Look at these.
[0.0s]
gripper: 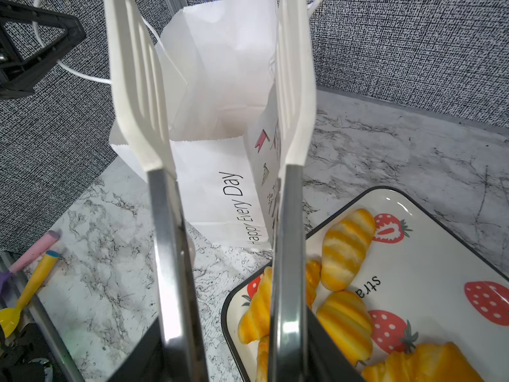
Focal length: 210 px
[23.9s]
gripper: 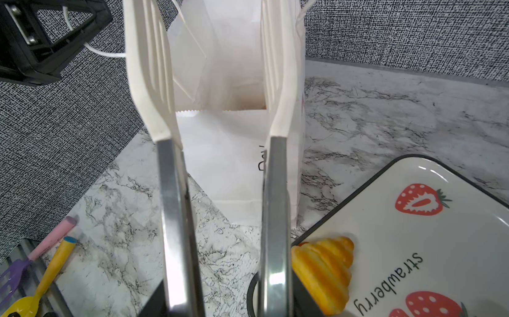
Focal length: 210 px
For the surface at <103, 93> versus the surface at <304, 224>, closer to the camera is the surface at <304, 224>.
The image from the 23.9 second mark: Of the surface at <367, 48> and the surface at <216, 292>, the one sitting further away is the surface at <367, 48>.
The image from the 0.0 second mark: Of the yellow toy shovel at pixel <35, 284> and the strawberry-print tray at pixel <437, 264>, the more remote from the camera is the yellow toy shovel.
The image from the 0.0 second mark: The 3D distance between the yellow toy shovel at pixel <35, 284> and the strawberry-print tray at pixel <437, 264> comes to 70.8 centimeters.
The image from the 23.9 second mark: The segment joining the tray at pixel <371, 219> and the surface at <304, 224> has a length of 9.6 centimeters.
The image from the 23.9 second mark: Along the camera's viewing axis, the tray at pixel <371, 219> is 33.4 centimeters out.
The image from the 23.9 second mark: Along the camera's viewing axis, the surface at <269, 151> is 7.0 centimeters out.
